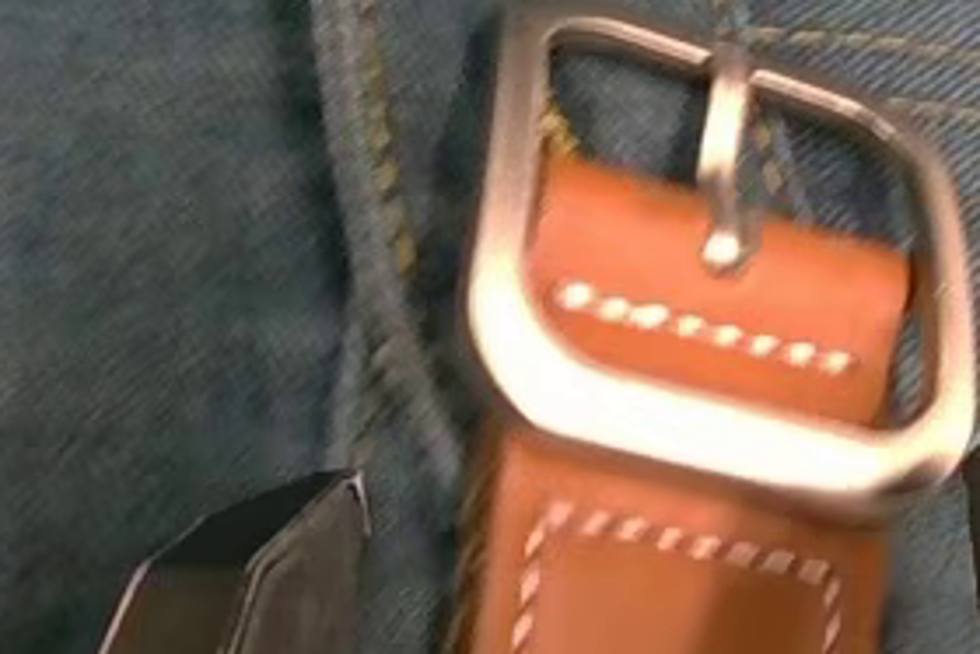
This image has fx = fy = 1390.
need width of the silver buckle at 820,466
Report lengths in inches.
1.8 in
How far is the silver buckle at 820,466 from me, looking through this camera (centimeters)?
11.1 cm
